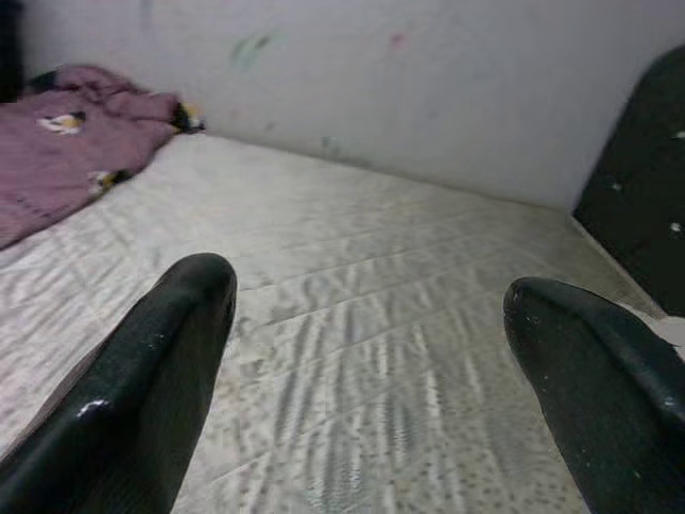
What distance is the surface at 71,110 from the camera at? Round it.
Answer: Approx. 109 cm
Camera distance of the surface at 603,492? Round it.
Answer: Approx. 7 cm
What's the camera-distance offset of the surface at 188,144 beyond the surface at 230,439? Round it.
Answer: Approx. 73 cm
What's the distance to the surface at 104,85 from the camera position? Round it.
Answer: Approx. 121 cm
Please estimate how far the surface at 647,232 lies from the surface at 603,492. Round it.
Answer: Approx. 119 cm
